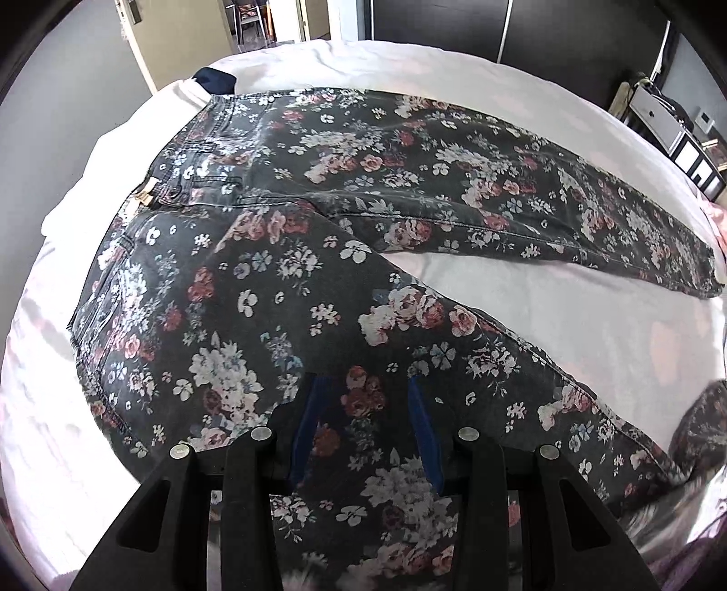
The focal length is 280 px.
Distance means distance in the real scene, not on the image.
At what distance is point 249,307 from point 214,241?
66 mm

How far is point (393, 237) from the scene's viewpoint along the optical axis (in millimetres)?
191

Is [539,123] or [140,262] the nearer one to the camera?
[140,262]

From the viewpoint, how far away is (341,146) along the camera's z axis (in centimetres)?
23.7

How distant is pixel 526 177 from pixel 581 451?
0.255m

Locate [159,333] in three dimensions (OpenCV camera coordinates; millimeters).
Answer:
(-151, 20, 165)

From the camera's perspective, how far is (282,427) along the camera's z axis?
8.0 centimetres

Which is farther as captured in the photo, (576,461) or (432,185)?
(432,185)

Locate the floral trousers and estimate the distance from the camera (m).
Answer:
[282,291], 0.169 m

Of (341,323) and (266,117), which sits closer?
(341,323)

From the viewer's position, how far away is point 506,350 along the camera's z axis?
6.08 inches

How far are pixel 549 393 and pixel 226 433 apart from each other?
211 millimetres

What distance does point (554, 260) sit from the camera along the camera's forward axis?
0.195 m

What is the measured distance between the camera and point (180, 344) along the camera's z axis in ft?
0.537

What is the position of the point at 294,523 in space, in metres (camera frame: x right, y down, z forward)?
(-0.042, 0.131, 0.129)

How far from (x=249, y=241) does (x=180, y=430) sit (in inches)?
5.56

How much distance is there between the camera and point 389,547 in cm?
12.1

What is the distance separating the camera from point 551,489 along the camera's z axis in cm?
4.8
